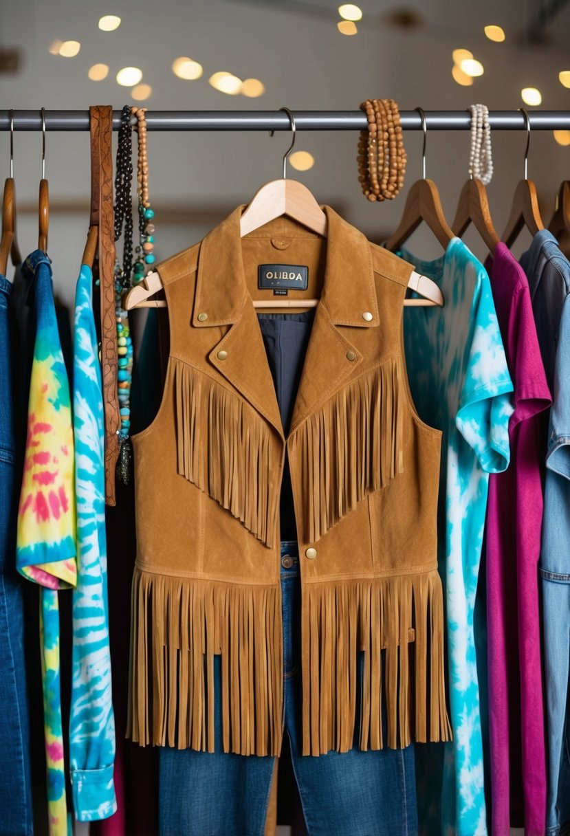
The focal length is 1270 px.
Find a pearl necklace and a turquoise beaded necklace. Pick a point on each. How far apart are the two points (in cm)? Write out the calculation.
Pearl necklace: pixel (480, 144), depth ≈ 176.9 cm
Turquoise beaded necklace: pixel (125, 271), depth ≈ 169.1 cm
Offset in the image plane ≈ 51.7 cm
Depth offset = 176.9 - 169.1 = 7.8 cm
Total distance = √(offset in the image plane² + depth offset²) = √(51.7² + 7.8²) = 52.3 cm
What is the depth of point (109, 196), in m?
1.633
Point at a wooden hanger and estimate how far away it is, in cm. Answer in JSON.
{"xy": [268, 211], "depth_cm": 171.2}
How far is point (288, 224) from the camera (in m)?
1.741
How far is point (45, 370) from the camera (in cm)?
158.6
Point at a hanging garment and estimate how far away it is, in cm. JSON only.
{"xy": [241, 503], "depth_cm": 165.2}
